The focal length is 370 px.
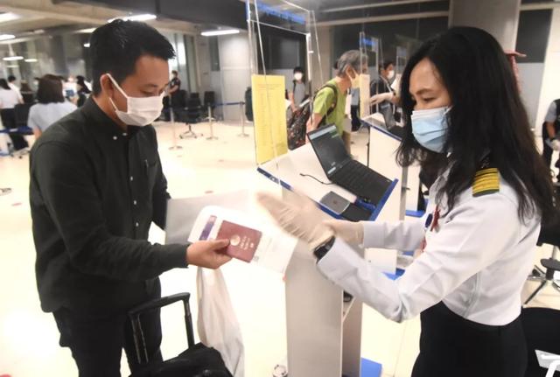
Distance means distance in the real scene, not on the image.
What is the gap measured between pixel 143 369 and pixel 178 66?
1238 cm

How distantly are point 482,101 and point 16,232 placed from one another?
4232 mm

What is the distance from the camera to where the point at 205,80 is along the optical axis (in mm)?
12391

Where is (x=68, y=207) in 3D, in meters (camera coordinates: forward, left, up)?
(0.94, 0.54, -0.05)

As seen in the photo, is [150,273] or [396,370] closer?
[150,273]

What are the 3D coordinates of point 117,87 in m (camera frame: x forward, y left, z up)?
(1.06, 0.47, 0.29)

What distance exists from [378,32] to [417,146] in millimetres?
10025

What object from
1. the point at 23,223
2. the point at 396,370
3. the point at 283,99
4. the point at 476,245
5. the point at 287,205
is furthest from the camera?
the point at 23,223

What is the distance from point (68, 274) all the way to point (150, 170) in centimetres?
40

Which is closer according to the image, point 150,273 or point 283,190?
point 150,273

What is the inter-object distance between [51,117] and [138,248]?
13.0 feet

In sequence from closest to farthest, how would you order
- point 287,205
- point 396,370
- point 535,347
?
point 287,205 < point 535,347 < point 396,370

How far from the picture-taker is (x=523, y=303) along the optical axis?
233 centimetres

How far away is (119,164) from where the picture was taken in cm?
110

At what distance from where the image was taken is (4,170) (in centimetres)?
609

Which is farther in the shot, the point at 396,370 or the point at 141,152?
the point at 396,370

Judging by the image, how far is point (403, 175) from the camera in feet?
10.1

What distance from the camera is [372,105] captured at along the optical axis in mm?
4266

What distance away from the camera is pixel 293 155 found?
1614 mm

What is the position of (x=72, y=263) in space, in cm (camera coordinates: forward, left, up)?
(105, 59, -21)

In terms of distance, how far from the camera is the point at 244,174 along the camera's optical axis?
5.57 m

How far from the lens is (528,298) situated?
2307 mm

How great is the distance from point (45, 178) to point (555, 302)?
2.90 m
